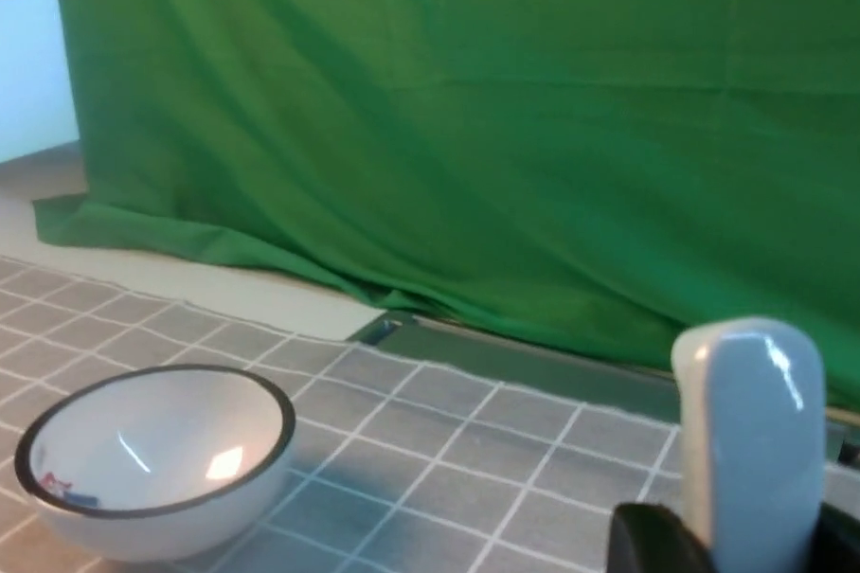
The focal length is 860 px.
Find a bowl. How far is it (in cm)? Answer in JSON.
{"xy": [153, 459], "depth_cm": 38.7}
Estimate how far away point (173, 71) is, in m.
0.635
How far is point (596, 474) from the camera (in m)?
0.410
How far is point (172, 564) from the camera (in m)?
0.363
